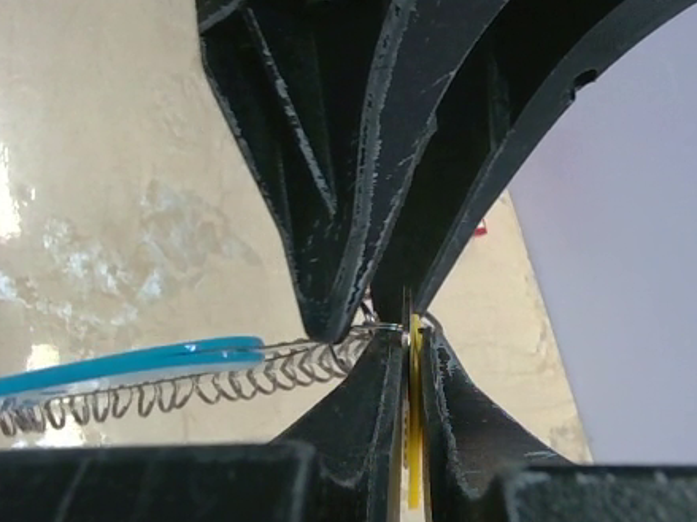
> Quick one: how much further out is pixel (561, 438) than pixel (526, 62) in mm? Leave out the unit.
615
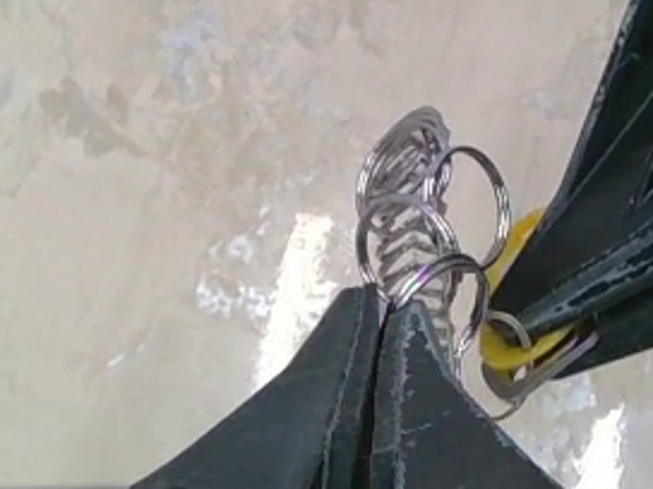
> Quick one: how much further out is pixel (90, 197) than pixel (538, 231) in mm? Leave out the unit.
372
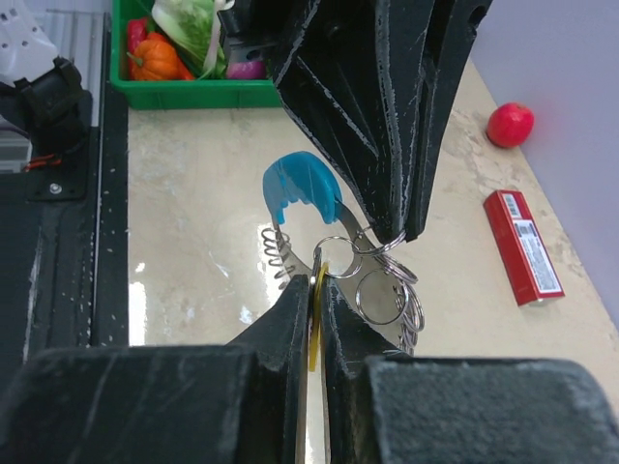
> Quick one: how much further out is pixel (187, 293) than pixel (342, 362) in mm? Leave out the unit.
418
